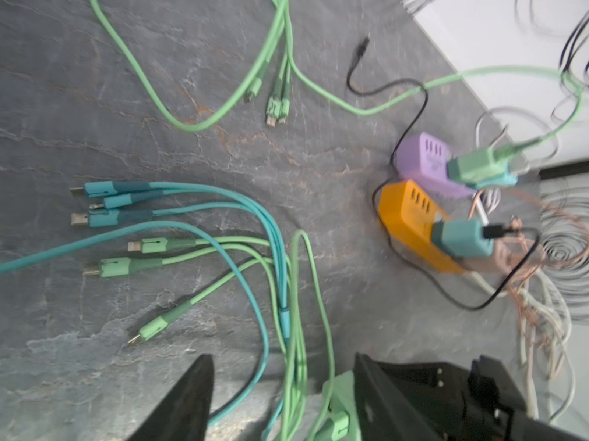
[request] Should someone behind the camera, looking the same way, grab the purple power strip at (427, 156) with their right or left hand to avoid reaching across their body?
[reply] right
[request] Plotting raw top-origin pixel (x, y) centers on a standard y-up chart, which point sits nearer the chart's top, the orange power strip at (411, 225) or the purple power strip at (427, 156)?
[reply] the orange power strip
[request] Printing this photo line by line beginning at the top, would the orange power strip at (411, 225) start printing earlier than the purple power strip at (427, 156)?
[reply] no
